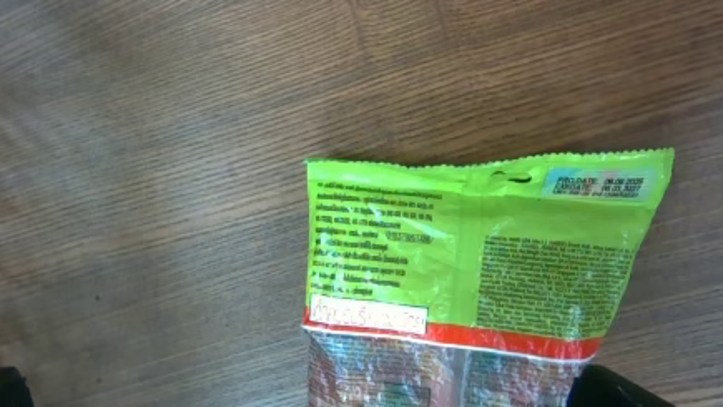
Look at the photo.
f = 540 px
* **the bright green plastic snack bag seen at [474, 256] offset from gripper (L/R):** right: 70 mm
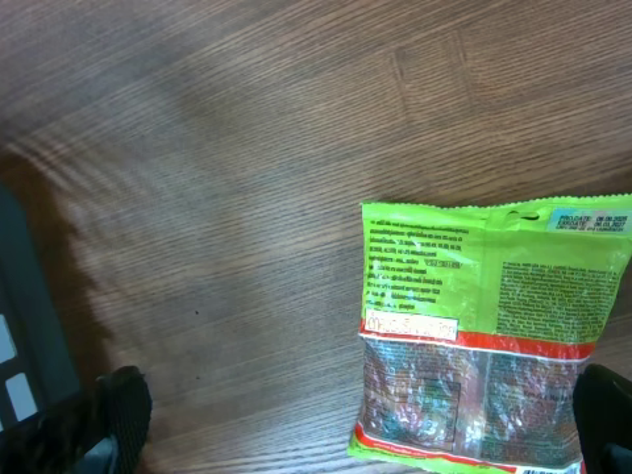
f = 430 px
* **the bright green plastic snack bag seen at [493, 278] offset from gripper (L/R):** right: 67 mm
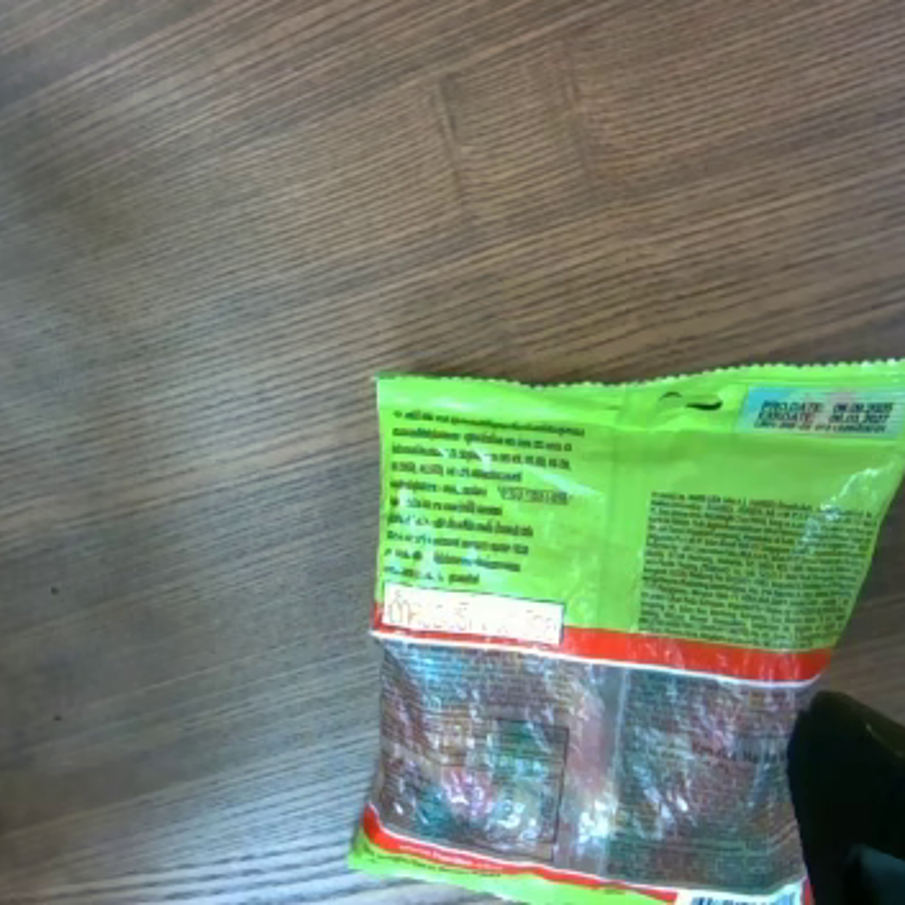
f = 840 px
* **the bright green plastic snack bag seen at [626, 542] offset from gripper (L/R):** right: 66 mm
